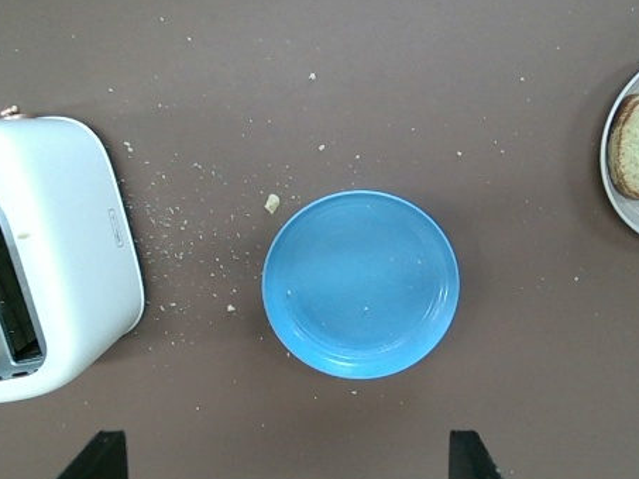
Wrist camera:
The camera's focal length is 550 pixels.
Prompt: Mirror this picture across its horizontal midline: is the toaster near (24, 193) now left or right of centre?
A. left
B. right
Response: A. left

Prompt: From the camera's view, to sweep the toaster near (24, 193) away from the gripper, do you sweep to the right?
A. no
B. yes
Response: A. no

